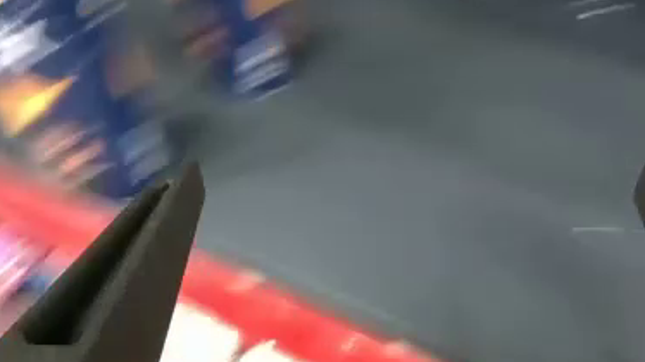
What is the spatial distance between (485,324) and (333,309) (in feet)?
0.273

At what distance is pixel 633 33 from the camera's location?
0.409 meters

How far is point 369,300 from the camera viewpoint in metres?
0.309

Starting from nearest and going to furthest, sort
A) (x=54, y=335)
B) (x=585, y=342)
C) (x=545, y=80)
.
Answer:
1. (x=54, y=335)
2. (x=585, y=342)
3. (x=545, y=80)

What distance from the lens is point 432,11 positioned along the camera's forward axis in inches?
18.30

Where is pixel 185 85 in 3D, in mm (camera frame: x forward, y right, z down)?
(430, -101, -71)

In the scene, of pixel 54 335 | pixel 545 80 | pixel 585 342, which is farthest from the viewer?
pixel 545 80

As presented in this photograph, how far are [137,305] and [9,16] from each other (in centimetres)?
20.7

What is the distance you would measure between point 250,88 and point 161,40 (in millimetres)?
110

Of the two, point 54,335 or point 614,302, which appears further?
point 614,302

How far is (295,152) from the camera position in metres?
0.380

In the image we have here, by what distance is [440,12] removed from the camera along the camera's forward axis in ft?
1.516

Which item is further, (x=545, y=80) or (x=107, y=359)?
(x=545, y=80)

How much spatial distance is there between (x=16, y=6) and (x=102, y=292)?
204mm

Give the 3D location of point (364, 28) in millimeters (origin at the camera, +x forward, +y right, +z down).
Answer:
(459, 36, -125)

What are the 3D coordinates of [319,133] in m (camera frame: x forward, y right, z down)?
(0.391, -0.001, -0.033)

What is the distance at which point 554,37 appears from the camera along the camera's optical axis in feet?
1.420

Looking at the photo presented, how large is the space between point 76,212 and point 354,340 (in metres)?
0.198

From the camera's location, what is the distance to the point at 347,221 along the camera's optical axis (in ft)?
1.125

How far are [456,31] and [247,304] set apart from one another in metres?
0.276

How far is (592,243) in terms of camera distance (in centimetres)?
32.3

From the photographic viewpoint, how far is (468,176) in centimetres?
36.1

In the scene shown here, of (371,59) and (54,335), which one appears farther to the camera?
(371,59)
